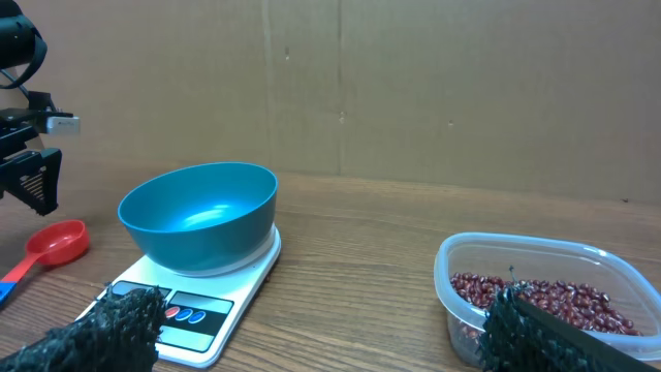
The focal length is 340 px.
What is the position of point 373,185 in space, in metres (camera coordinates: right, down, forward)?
(0.083, 0.002, 0.613)

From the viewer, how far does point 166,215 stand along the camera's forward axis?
1.350 feet

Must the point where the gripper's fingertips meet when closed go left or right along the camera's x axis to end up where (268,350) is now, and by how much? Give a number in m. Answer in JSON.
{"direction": "left", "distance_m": 0.054}

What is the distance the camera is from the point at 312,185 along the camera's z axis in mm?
620

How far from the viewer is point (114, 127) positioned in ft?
2.548

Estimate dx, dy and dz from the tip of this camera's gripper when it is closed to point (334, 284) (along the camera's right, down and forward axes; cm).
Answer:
(0.7, 7.7, 28.2)

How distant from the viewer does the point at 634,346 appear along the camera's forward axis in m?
0.212

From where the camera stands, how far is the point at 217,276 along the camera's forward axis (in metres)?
0.357

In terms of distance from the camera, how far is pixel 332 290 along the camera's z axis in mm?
368

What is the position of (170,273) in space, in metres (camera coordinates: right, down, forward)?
(-0.171, 0.097, 0.365)

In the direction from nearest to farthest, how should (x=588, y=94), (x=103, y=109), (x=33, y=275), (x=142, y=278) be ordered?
(x=142, y=278), (x=33, y=275), (x=588, y=94), (x=103, y=109)

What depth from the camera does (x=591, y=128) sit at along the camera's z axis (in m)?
0.504

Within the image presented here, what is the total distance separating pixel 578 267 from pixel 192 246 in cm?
35.4

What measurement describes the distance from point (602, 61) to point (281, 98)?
50.1 centimetres

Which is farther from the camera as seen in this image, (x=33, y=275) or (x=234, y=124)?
(x=234, y=124)

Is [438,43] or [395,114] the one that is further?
[395,114]

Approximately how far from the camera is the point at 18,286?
389 millimetres

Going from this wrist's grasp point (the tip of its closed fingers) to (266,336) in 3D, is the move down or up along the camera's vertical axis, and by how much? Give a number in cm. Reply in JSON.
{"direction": "down", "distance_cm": 10.8}

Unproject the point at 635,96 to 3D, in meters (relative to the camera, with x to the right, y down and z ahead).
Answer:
(0.438, -0.125, 0.473)

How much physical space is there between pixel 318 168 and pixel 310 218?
178mm

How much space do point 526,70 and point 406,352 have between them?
17.44 inches

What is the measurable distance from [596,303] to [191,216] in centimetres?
43.5

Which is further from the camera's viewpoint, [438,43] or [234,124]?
[234,124]

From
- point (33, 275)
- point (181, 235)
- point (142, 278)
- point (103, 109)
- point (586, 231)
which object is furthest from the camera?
point (103, 109)

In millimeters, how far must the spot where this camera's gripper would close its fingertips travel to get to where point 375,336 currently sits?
246

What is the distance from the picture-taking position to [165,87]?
691 mm

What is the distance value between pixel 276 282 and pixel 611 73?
1.774 ft
